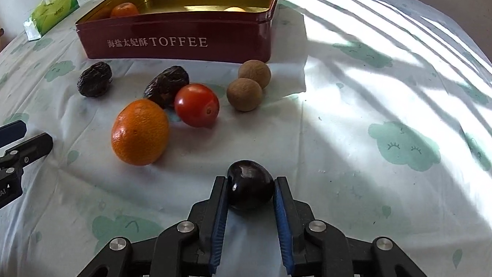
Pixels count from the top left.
**In a mirror-image copy of this picture, where would the smooth dark fruit at (250, 184) be relative to the brighter orange at (140, 130): left or right?**
left

**Suppose a caption reads 'the smooth dark fruit at (250, 184) appears on the right side of the brighter orange at (140, 130)'. Is the caption correct?**
yes

